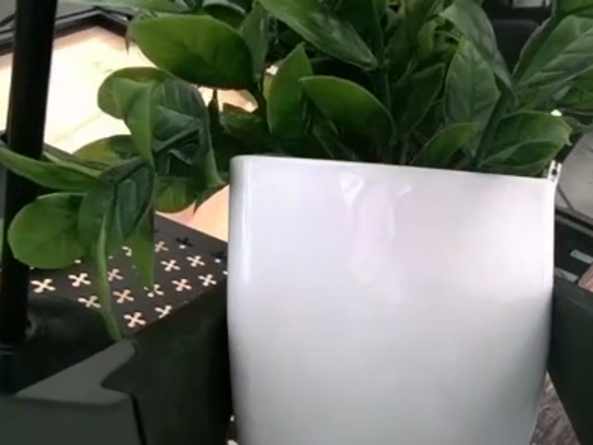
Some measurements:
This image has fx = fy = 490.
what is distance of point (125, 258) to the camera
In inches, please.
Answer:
8.0 in
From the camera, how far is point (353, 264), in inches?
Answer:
3.0 in
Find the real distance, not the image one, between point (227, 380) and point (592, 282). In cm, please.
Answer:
13.8 cm
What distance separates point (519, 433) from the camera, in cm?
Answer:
8.4 cm
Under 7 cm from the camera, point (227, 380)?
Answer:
no
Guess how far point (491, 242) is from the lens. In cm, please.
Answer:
7.6 cm
